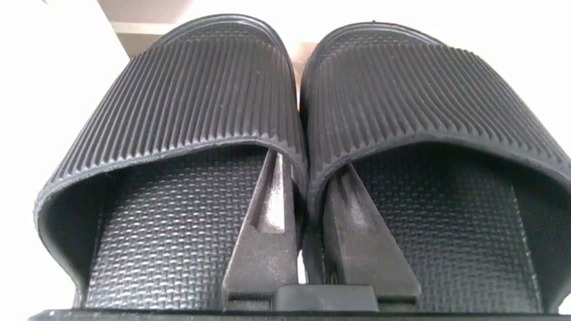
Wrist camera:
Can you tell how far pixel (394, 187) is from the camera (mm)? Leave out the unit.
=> 164
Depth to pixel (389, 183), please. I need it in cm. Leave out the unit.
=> 16.4
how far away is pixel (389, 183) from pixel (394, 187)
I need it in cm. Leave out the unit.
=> 0.4
